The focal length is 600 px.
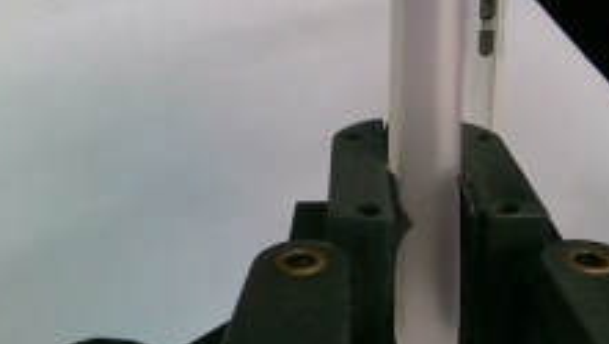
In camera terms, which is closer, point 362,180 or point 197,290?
point 362,180

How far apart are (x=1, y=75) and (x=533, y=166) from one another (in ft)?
0.989

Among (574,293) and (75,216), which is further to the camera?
(75,216)

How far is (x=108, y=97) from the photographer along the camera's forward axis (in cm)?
25.1

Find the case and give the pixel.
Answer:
(425, 9)

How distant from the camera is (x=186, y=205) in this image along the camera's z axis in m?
0.242

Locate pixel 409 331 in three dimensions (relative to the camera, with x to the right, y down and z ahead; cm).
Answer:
(1.7, 2.5, 9.3)

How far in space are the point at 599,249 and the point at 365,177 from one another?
36 millimetres

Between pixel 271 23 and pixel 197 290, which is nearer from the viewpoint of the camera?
pixel 197 290

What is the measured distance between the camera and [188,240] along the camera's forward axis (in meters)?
0.234

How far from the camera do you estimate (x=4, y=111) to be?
0.226m

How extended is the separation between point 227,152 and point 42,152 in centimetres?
7.2

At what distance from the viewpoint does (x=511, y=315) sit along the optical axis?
82 mm

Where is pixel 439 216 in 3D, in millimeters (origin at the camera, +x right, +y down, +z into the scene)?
(22, 7, 93)

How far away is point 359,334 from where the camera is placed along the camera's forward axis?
8.3 cm

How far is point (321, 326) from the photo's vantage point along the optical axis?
0.064 metres

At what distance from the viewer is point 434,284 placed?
3.65 inches
